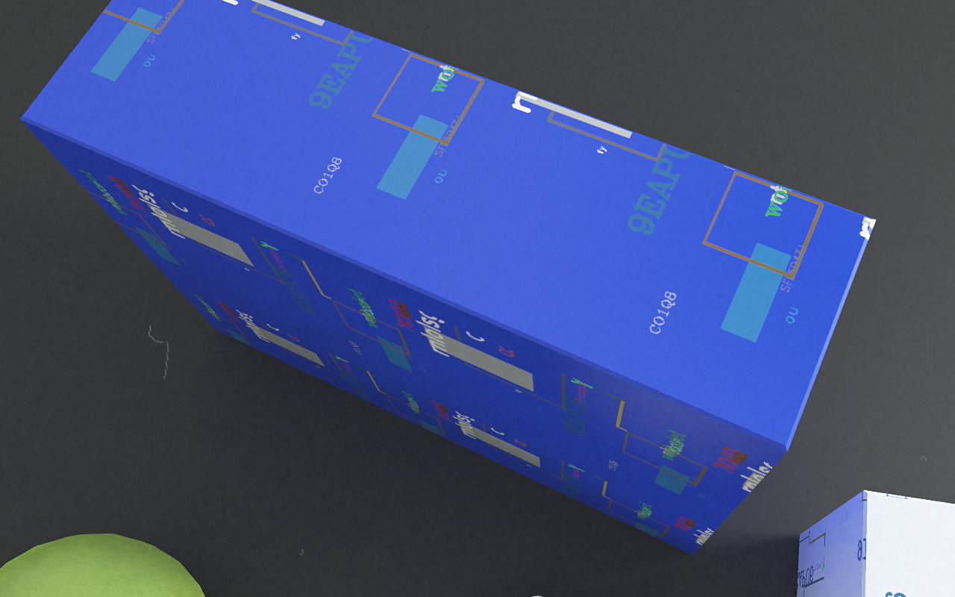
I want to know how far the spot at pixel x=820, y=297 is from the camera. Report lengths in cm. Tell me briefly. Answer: Somewhere near 20.5 centimeters.
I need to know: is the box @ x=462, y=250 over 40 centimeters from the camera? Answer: No
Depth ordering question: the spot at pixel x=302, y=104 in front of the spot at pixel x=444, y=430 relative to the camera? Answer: Yes
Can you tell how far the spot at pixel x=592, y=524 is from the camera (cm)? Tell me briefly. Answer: Somewhere near 33.9 centimeters.
